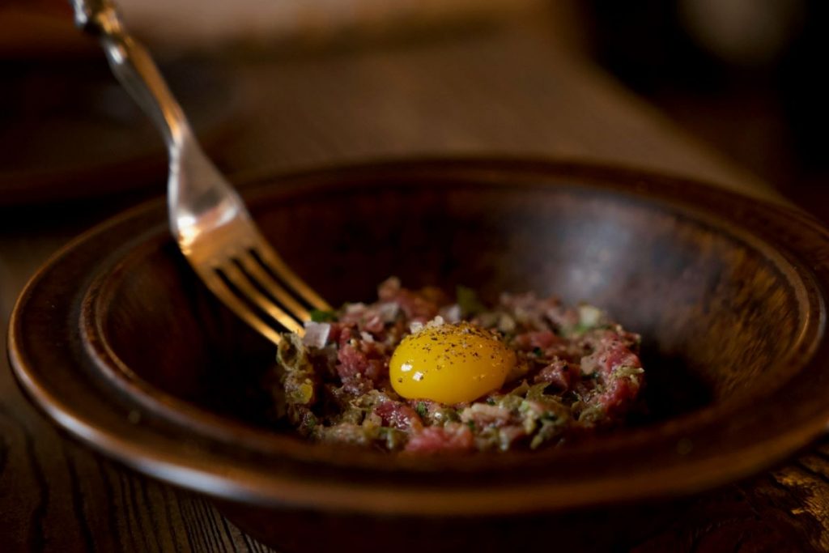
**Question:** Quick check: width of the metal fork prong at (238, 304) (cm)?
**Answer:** ~0.4 cm

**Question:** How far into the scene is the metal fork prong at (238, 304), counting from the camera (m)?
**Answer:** ~0.360 m

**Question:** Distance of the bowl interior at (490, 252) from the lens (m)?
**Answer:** ~0.389 m

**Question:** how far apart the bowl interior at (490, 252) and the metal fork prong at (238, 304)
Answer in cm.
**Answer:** ~8.5 cm

